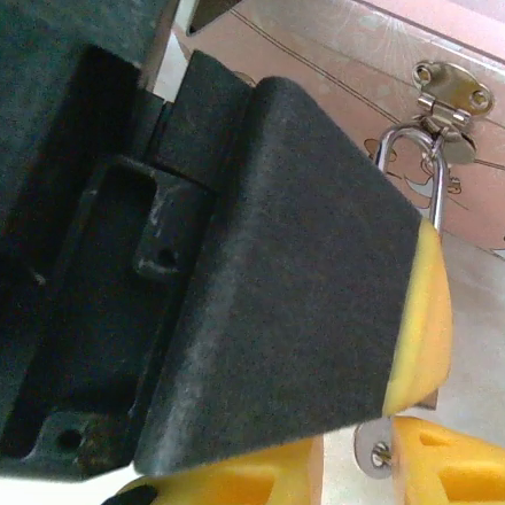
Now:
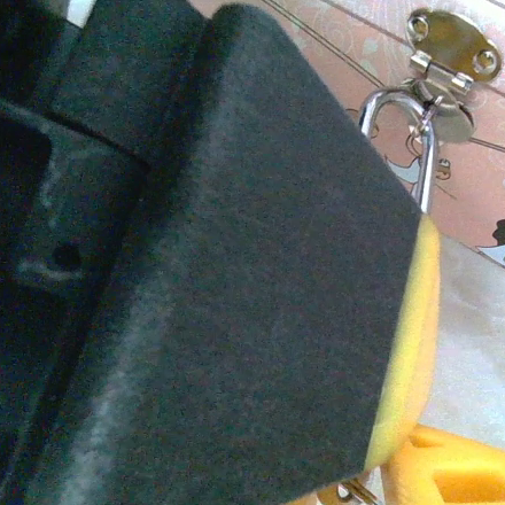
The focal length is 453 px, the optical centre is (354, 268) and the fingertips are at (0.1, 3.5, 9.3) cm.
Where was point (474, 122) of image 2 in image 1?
[476, 147]
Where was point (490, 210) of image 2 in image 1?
[499, 218]
